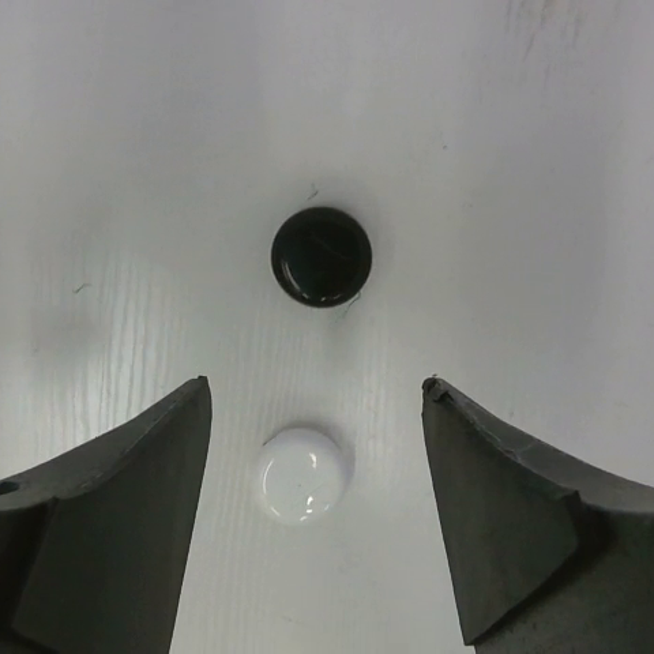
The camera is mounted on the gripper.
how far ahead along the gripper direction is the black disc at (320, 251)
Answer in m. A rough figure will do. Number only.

0.11

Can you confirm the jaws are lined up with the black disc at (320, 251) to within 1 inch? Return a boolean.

False

